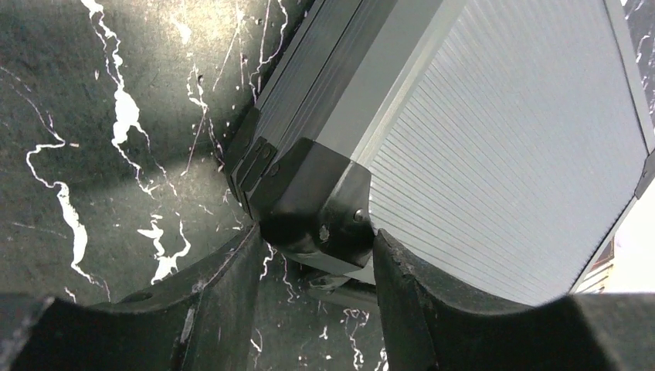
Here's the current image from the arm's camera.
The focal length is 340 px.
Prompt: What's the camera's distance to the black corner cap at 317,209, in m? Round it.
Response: 0.13

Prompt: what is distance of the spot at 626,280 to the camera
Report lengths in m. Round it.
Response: 0.64

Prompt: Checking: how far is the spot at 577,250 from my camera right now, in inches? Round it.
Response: 11

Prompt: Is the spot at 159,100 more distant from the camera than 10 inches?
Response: no

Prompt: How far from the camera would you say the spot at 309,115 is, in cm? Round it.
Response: 15

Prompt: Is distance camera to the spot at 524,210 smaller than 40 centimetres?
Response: yes

